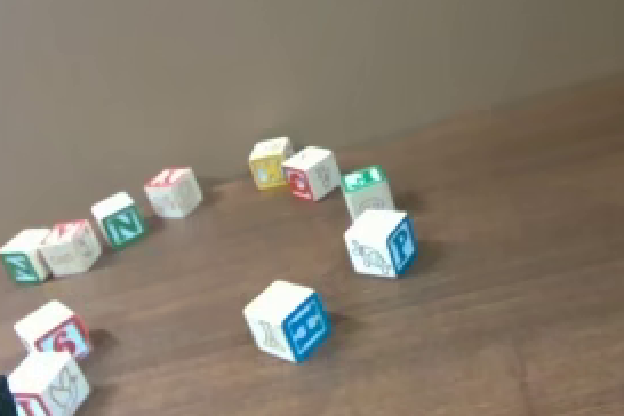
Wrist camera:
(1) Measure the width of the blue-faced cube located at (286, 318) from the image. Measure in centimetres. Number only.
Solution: 4.4
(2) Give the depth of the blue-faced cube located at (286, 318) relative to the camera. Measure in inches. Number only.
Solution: 15.4
